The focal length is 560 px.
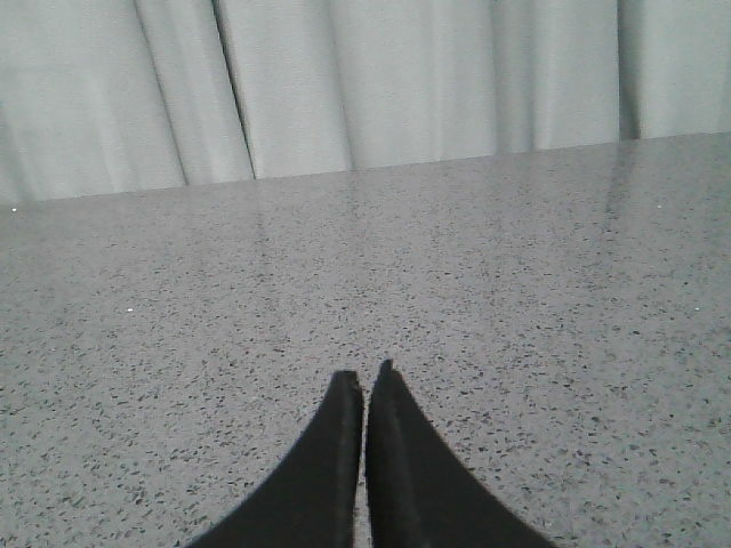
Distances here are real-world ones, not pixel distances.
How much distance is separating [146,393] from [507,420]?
16.7 centimetres

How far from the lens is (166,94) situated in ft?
1.874

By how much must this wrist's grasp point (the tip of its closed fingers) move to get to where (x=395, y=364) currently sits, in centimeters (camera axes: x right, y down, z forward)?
(1.5, 2.2, 15.8)

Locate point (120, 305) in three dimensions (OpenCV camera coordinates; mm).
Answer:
(-156, 34, 359)

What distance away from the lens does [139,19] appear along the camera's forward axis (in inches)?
21.39

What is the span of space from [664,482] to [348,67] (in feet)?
1.608

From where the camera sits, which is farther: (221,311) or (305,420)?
(221,311)

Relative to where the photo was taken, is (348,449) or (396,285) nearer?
(348,449)

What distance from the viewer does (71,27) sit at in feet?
1.761

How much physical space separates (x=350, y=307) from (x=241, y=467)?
126 mm

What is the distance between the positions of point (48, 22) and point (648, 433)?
0.591 metres

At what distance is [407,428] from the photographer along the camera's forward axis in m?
0.089

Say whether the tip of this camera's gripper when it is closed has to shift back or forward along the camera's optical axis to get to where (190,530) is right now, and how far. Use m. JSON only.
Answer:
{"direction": "forward", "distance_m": 0.080}

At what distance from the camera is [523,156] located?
590mm

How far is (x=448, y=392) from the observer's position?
0.252m

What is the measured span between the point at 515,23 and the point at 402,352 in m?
0.421

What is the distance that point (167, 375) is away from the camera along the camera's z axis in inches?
11.14

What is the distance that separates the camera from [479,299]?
0.325 meters

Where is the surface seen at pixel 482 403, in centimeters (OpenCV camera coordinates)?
(5.0, 6.5, 24.3)

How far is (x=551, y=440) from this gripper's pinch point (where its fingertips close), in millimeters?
133

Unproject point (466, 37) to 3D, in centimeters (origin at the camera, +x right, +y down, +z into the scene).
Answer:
(9.7, -20.8, 54.9)

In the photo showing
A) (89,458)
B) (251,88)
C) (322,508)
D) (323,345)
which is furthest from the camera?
(251,88)

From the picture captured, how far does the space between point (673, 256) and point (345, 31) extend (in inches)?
14.97

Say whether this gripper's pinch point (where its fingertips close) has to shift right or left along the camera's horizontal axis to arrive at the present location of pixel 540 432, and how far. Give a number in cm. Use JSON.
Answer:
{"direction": "right", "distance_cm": 7.0}

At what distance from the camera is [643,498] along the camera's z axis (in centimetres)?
19.2

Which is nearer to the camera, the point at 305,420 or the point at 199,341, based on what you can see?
the point at 305,420

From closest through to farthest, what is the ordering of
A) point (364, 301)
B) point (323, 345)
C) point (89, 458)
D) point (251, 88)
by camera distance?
1. point (89, 458)
2. point (323, 345)
3. point (364, 301)
4. point (251, 88)
